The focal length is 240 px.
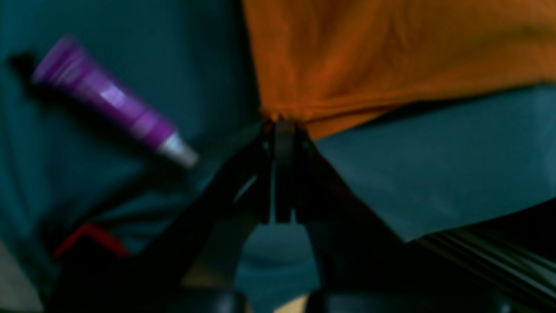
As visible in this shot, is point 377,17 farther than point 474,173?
No

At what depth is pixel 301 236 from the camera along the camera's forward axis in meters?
0.164

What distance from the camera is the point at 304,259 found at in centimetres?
16.8

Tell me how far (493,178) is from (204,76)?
0.233 meters

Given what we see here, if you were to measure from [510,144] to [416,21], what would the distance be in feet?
0.434

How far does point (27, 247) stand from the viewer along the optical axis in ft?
0.379

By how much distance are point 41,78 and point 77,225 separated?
0.077m

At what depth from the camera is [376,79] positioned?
0.150 m

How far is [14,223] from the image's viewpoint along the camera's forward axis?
0.110 metres

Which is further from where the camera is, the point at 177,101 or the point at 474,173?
the point at 474,173

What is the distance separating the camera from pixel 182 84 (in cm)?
12.8

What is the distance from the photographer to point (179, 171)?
5.33 inches

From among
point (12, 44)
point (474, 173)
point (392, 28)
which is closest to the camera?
point (12, 44)

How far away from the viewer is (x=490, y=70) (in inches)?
6.70

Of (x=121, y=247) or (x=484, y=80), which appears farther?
(x=484, y=80)

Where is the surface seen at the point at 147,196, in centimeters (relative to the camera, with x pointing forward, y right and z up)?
(13.4, -7.7, -2.1)

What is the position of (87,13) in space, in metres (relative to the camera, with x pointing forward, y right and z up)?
(0.113, -0.095, 0.071)

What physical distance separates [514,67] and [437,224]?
132mm

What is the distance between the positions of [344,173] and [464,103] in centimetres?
10.6

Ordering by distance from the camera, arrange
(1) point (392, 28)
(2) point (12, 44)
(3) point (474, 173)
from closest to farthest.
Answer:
(2) point (12, 44) → (1) point (392, 28) → (3) point (474, 173)

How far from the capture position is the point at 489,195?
0.640 feet

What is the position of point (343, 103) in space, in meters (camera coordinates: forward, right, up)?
(0.144, 0.037, 0.034)

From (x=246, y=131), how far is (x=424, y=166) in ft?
0.437
